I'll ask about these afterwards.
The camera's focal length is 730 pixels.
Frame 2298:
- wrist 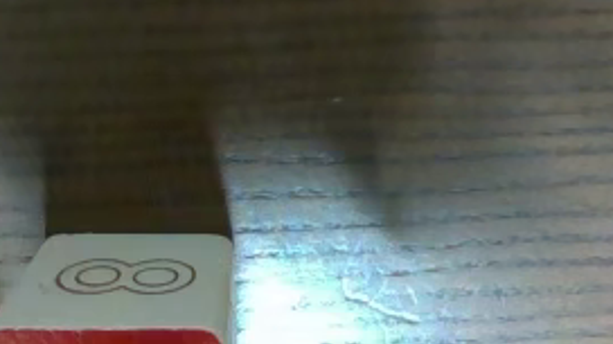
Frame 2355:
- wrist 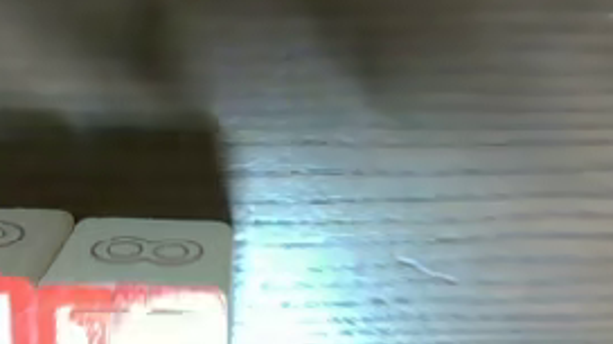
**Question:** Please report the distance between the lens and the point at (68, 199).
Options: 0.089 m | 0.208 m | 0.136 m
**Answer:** 0.136 m

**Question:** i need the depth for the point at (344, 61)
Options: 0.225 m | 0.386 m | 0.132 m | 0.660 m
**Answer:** 0.132 m

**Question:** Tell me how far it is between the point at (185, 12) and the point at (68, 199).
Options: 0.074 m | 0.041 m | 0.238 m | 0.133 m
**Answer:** 0.041 m

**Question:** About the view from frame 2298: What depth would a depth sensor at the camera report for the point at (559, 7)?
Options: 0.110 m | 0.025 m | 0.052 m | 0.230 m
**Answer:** 0.110 m

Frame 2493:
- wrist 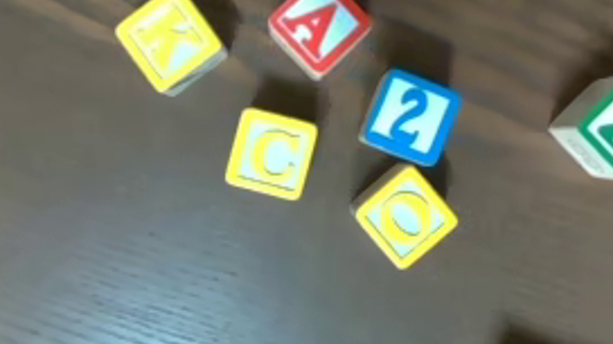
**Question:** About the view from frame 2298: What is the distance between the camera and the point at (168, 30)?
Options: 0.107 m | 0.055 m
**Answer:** 0.107 m

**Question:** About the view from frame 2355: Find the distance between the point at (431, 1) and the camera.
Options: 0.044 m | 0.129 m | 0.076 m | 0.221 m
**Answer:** 0.129 m

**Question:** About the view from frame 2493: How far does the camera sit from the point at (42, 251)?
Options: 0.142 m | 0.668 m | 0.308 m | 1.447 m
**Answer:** 0.308 m

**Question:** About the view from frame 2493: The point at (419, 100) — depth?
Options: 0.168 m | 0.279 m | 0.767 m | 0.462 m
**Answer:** 0.279 m

